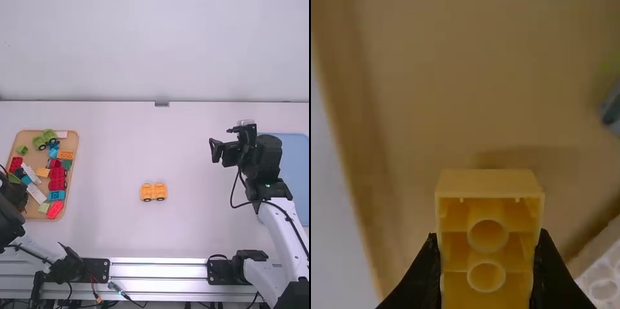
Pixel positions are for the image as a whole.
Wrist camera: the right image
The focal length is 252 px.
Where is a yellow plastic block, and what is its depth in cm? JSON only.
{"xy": [486, 183], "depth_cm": 8.5}
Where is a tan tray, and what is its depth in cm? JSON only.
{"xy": [446, 84], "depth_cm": 9.6}
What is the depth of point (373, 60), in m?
0.09
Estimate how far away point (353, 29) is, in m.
0.09
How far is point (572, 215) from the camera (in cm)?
11.3
